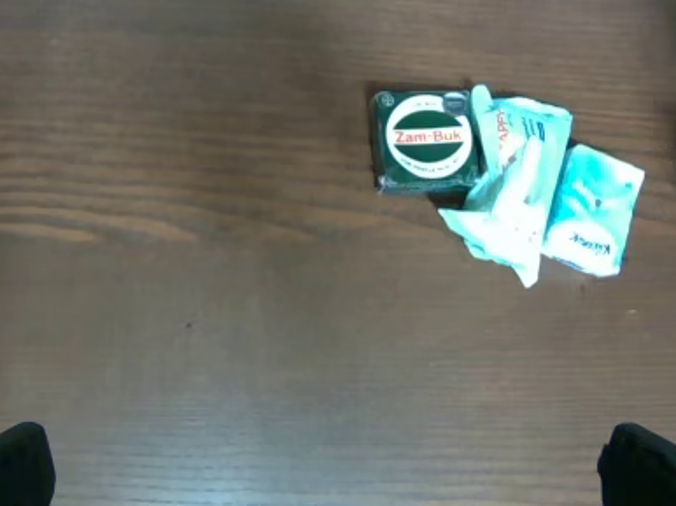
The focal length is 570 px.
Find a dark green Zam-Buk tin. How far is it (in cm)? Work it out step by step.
Position in the image: (428, 156)
Endpoints: (424, 91), (428, 191)
Size in the image = sqrt((428 - 424)^2 + (191 - 91)^2) = 100 px
Physical size: about 6.5 cm
Distance from the camera = focal length * physical size / size in the image = 570 * 6.5 / 100 = 37.0 cm
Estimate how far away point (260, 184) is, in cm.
37.2
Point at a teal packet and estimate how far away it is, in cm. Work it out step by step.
Position in the image: (599, 186)
Endpoints: (578, 269), (607, 155)
Size in the image = sqrt((607 - 578)^2 + (269 - 155)^2) = 118 px
Physical size: about 7.8 cm
Distance from the camera = focal length * physical size / size in the image = 570 * 7.8 / 118 = 37.7 cm
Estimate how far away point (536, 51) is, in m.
0.408
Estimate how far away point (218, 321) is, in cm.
35.6
